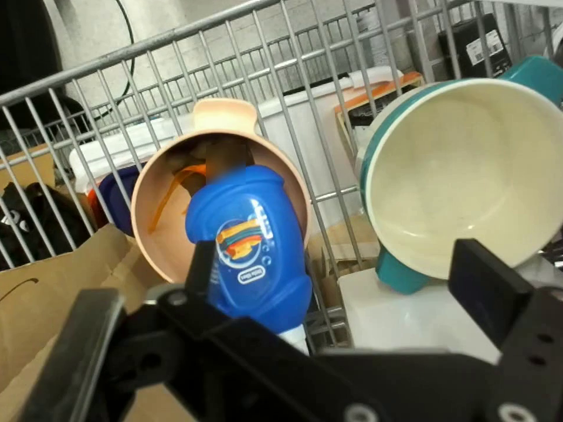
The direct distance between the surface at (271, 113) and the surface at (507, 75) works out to 18.6 inches.
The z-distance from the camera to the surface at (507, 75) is 10.1 inches.
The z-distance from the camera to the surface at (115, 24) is 37.5 inches.
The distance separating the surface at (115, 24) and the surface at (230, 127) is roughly 33.7 inches.
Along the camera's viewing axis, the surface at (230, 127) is 10.3 inches out.
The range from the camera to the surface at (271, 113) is 27.5 inches.
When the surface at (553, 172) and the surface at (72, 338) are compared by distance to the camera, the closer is the surface at (72, 338).
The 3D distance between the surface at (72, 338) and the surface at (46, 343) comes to 6.0 inches.
